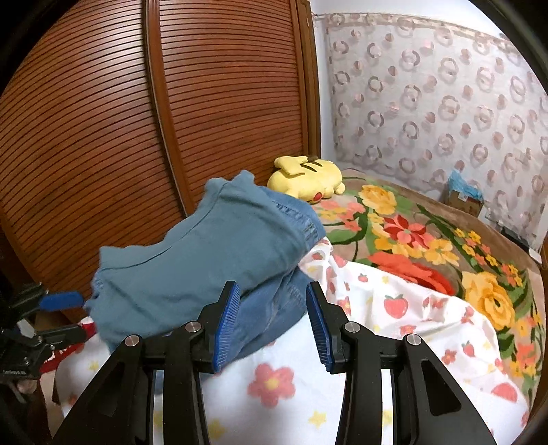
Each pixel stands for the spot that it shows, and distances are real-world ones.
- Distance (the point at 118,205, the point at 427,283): 1030 millimeters
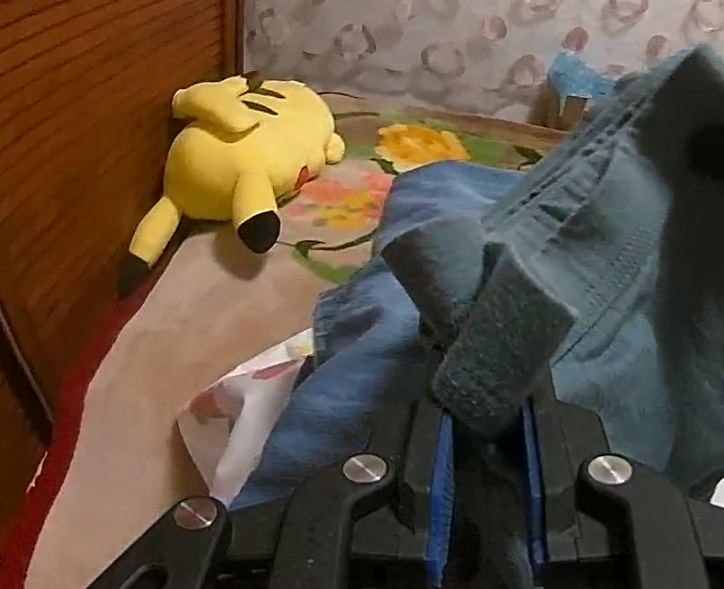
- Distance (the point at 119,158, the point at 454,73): 1495 millimeters
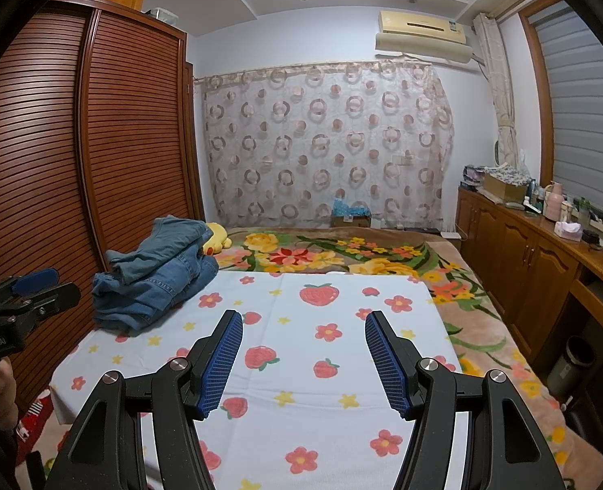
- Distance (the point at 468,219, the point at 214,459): 2249 millimeters
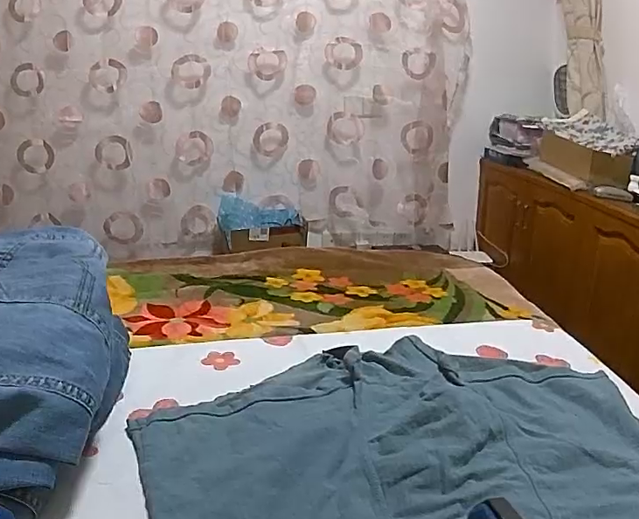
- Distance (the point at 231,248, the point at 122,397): 1590 millimeters
